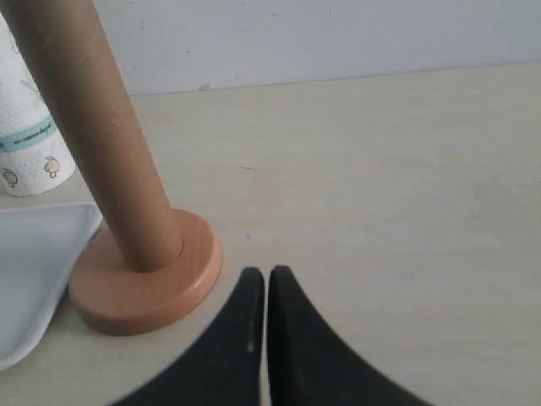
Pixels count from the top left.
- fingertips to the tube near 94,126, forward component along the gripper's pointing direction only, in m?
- 0.154 metres
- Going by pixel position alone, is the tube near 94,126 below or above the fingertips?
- Above
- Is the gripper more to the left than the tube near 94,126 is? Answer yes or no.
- No
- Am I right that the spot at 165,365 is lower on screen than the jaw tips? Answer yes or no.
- Yes
